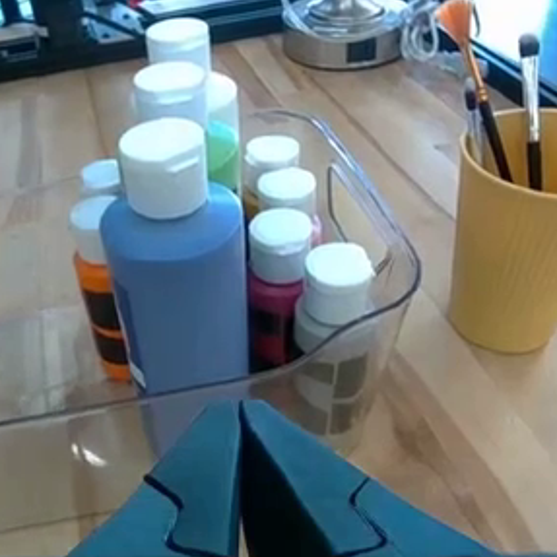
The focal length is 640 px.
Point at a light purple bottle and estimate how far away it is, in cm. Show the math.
Location: (173, 224)
Endpoints: (109, 265), (243, 240)
Size in the image = √((243 − 109)² + (265 − 240)²) = 136 px
Real size ≈ 4.6 cm
Distance = focal length × real size ÷ size in the image = 640 × 4.6 ÷ 136 = 21.6 cm
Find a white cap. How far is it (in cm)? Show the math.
Location: (163, 167)
Endpoints: (163, 119), (163, 218)
Size in the image = 218 − 119 = 99 px
Real size ≈ 3.2 cm
Distance = focal length × real size ÷ size in the image = 640 × 3.2 ÷ 99 = 20.7 cm
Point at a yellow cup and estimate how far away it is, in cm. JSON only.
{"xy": [534, 235], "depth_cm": 27.7}
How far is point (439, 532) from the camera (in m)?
0.06
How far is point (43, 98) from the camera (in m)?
0.64
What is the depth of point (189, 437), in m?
0.09
